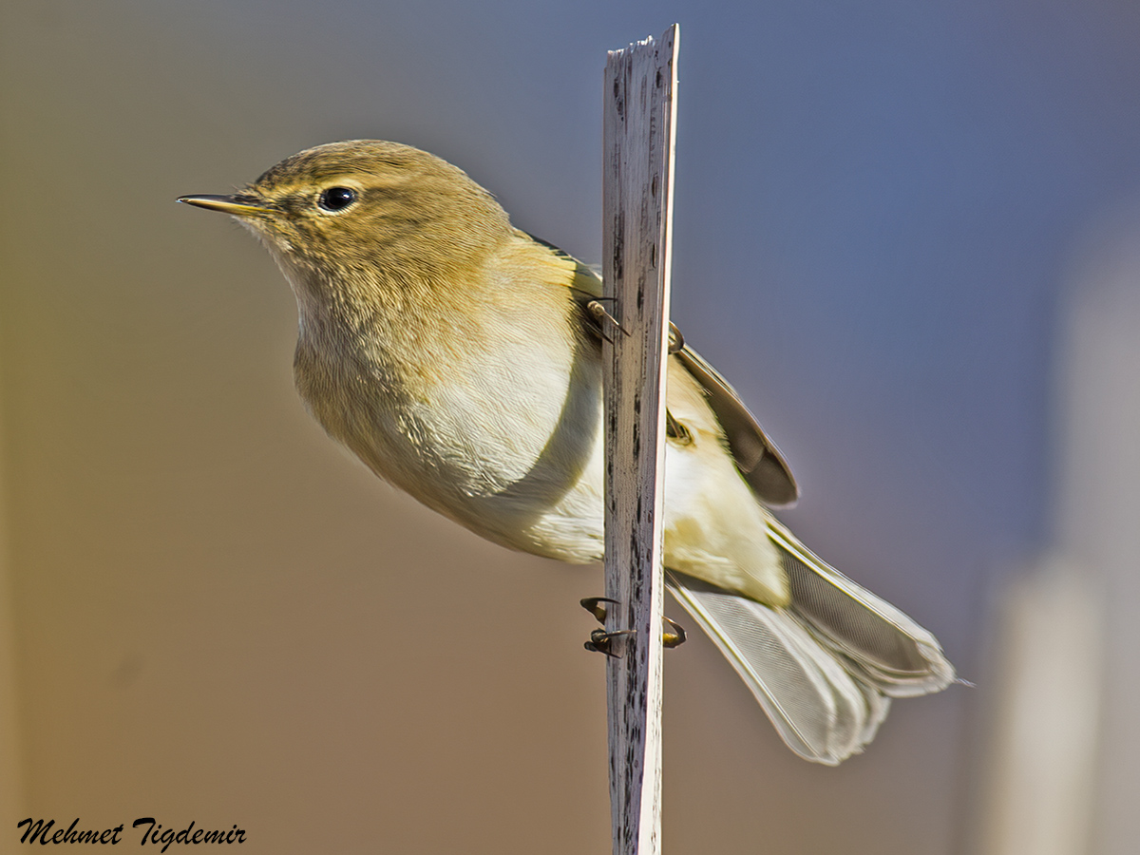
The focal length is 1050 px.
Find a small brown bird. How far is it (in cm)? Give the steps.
Location: (526, 426)
Endpoints: (258, 180), (920, 693)
Span in the image = √((920 − 258)² + (693 − 180)²) = 838 px
Physical span ≈ 9.8 cm
Depth = focal length × physical span ÷ span in the image = 1050 × 9.8 ÷ 838 = 12.3 cm
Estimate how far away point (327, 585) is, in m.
0.17
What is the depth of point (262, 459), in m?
0.17
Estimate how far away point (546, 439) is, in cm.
12.2
